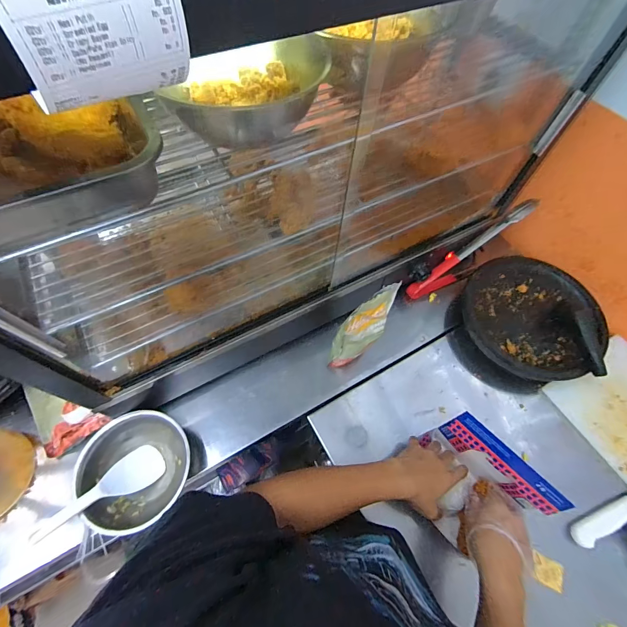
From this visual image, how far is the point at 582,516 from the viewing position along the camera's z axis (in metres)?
0.569

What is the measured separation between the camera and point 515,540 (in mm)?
445

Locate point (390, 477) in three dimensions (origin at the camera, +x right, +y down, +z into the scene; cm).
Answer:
(11.1, 23.6, 47.8)

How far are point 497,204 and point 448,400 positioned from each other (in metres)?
0.424

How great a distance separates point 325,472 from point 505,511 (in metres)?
0.262

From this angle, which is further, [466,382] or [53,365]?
[466,382]

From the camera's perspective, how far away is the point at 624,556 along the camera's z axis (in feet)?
1.876

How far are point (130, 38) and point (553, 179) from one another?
85.8 cm

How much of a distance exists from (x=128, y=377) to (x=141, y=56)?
46.6 centimetres

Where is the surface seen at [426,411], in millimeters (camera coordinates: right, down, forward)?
(219, 190, 643)

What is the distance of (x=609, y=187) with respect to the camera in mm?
648

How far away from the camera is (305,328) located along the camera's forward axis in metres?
0.710

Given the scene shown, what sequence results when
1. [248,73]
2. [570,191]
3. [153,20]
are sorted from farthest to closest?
[570,191], [248,73], [153,20]

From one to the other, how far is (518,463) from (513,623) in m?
0.182

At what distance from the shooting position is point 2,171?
0.296m

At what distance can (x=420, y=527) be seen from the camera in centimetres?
58.5

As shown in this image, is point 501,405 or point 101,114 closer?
point 101,114

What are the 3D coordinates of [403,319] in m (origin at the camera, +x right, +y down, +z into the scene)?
(0.306, 0.021, 1.123)

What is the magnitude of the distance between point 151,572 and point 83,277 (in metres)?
0.391

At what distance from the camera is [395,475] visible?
0.483 meters

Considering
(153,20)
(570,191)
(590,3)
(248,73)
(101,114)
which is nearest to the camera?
(153,20)

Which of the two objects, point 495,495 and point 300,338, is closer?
point 495,495

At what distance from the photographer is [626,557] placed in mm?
571
